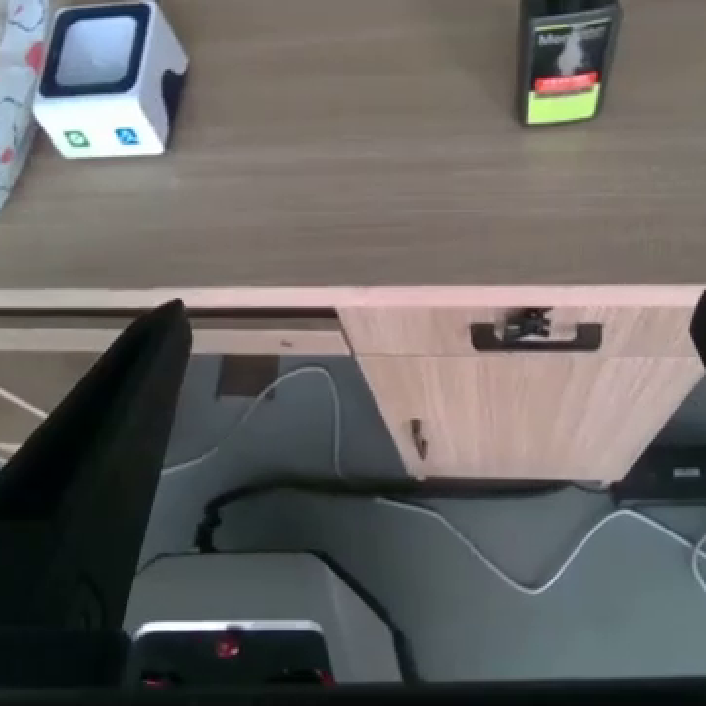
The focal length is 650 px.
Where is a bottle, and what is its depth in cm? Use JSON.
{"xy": [567, 40], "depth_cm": 42.6}
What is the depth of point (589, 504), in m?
1.079
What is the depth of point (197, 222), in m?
0.503
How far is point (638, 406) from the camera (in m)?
0.682
